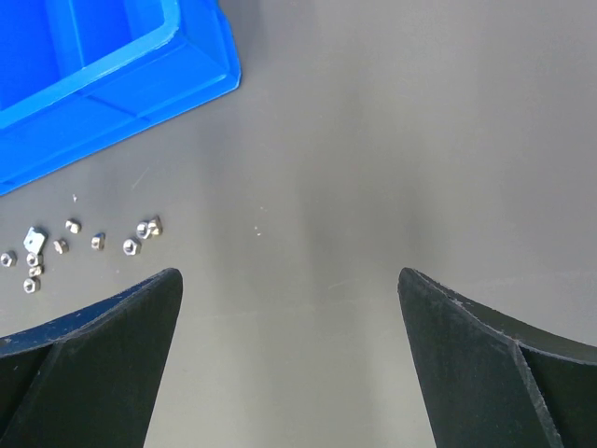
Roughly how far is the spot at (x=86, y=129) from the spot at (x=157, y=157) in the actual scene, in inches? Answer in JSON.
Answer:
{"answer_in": 2.1}
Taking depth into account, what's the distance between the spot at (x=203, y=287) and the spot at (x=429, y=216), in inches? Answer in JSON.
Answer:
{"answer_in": 6.7}
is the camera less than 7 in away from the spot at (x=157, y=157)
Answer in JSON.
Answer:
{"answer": false}
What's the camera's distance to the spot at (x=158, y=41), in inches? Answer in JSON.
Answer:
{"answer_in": 7.6}
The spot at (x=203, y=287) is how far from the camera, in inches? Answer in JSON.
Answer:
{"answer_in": 11.0}
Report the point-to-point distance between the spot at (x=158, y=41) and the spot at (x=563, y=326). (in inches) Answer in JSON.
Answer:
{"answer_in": 10.8}
